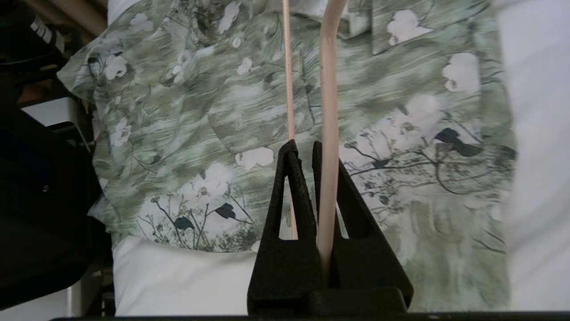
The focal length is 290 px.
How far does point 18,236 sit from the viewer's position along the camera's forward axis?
29.7 cm

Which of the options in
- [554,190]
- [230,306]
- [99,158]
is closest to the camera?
[554,190]

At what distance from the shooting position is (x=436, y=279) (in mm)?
198

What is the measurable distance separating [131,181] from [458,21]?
0.394 m

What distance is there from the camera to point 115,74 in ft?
1.401

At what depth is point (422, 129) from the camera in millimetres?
241

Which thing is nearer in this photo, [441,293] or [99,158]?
[441,293]

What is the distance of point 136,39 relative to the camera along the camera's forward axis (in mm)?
455

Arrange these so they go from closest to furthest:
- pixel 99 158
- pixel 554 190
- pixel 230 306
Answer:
pixel 554 190 < pixel 230 306 < pixel 99 158

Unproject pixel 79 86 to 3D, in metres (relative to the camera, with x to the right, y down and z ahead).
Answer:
(-0.348, -0.124, 0.477)

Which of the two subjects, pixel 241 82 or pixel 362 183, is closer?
pixel 362 183

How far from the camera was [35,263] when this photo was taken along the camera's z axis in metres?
0.343

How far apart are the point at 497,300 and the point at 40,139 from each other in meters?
0.496

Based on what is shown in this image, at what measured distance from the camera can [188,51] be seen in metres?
0.388

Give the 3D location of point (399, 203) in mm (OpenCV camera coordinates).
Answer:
(90, 34, 222)

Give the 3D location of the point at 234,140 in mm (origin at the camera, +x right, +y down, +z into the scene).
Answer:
(-56, -21, 312)

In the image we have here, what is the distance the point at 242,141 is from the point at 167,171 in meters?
0.101

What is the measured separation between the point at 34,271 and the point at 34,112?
0.255m

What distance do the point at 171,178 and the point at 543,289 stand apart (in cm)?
33.8

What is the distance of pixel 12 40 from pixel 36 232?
1.227ft

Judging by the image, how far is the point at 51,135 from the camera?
1.248 feet

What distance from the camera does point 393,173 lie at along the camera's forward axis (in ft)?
0.777

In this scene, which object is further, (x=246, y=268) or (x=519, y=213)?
(x=246, y=268)
